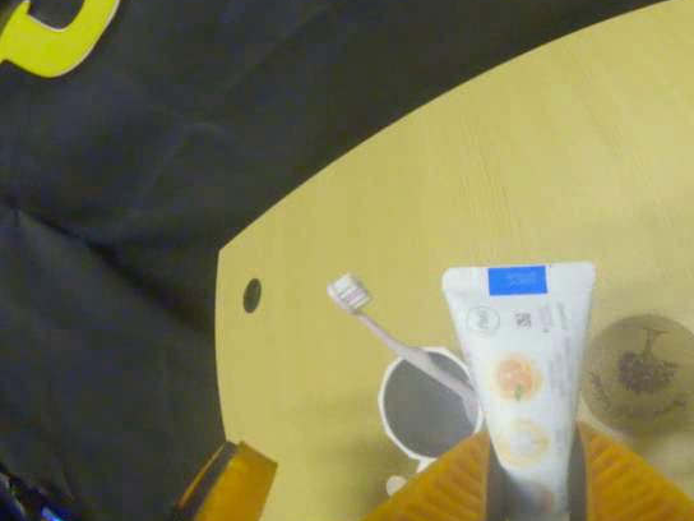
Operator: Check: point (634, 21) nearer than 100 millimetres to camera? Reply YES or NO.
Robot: NO
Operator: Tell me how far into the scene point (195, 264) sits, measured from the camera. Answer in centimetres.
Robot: 95.1
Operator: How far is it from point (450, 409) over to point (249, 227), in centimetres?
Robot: 57.7
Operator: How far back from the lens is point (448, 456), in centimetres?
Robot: 11.9
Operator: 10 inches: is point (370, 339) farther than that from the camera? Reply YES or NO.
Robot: YES
